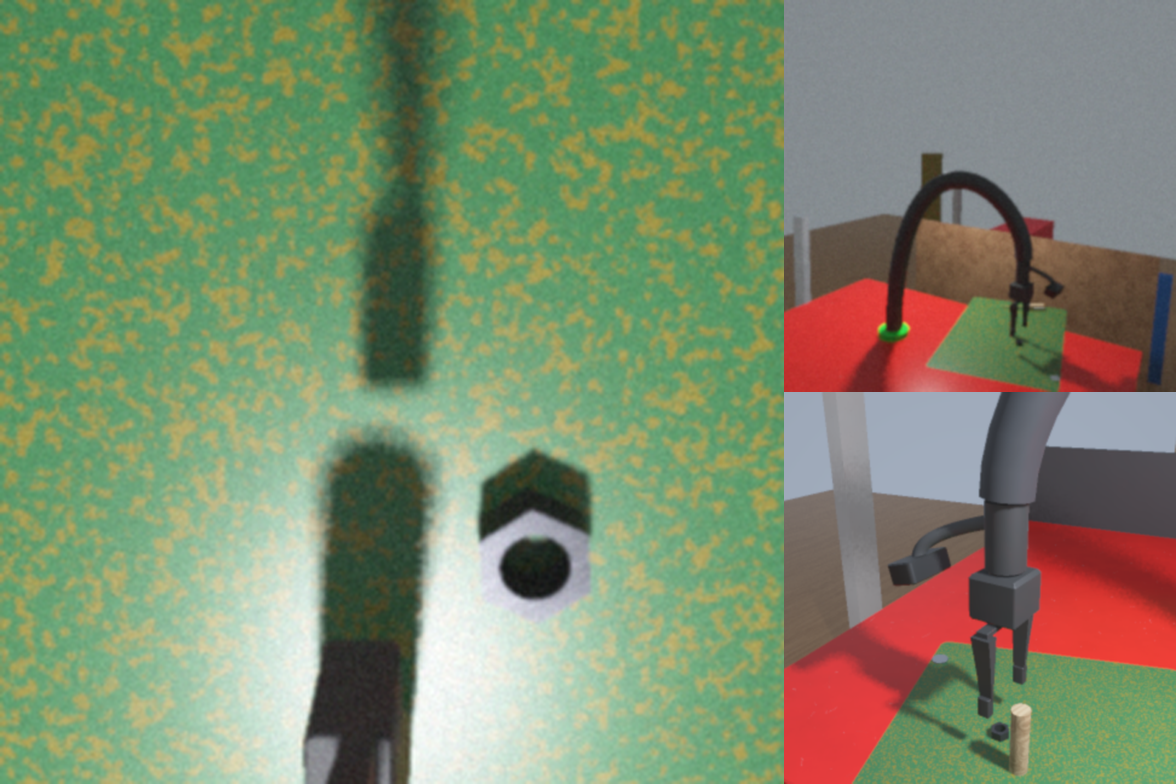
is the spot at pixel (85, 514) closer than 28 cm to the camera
yes
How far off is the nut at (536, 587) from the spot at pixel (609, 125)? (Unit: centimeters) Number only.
8.3
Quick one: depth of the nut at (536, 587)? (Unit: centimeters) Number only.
18.8
